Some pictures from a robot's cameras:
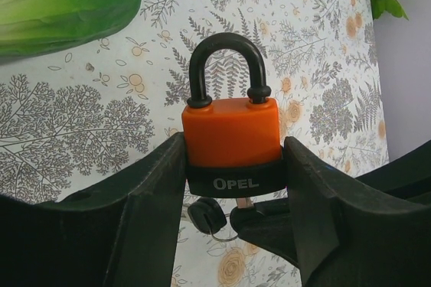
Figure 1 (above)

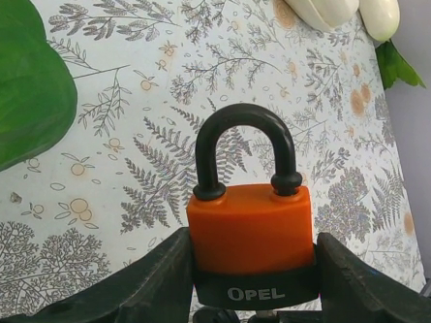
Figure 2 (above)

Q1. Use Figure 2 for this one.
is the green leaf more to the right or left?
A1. right

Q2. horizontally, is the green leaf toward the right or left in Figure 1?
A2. right

